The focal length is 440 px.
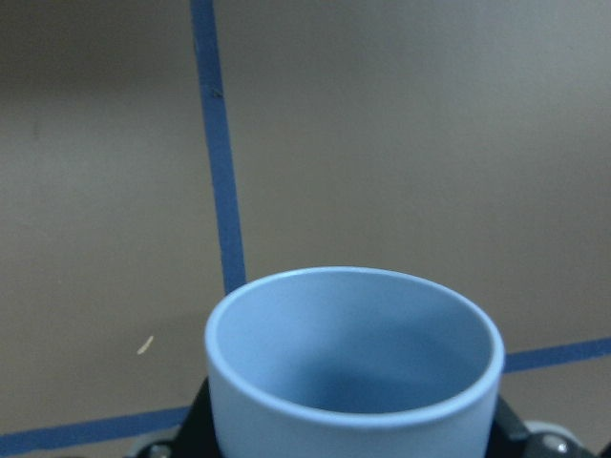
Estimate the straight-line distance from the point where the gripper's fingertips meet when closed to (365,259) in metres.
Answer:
0.070

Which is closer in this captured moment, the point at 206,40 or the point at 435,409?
the point at 435,409

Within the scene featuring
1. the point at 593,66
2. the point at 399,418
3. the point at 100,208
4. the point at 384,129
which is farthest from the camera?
the point at 593,66

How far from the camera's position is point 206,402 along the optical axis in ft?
0.410

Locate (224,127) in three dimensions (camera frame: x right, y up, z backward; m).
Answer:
(-0.037, 0.046, -0.199)

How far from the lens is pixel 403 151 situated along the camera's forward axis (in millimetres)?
215

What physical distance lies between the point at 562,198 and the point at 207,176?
0.597 feet

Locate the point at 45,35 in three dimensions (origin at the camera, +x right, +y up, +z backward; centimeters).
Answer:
(-11.0, 8.2, -18.5)

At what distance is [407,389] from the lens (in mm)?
140

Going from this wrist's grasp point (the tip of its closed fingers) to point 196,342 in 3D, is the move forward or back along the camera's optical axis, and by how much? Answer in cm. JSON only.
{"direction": "forward", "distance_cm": 3.8}

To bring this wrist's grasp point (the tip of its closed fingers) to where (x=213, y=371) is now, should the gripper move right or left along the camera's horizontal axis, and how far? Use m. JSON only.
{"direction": "left", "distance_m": 0.038}

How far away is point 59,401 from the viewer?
0.620 ft

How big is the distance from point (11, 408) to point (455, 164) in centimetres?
22.9

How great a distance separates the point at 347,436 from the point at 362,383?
2.08 inches

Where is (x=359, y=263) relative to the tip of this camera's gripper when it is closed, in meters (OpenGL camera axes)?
(0.013, 0.042, -0.052)

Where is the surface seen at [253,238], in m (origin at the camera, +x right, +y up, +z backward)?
(-0.024, -0.003, -0.203)

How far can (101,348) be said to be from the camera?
19.2 cm

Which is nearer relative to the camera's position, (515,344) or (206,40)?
(206,40)

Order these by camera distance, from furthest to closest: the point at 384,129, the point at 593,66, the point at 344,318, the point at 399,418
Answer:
1. the point at 593,66
2. the point at 384,129
3. the point at 344,318
4. the point at 399,418

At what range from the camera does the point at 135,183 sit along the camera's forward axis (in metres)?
0.193

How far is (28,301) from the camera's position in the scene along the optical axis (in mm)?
186

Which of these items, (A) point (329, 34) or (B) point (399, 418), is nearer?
(B) point (399, 418)

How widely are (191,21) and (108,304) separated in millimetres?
130

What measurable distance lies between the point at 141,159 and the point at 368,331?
0.397ft

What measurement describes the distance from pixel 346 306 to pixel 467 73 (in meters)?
0.141

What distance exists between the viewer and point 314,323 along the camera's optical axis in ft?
0.499

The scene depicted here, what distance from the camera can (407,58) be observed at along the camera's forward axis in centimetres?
21.5
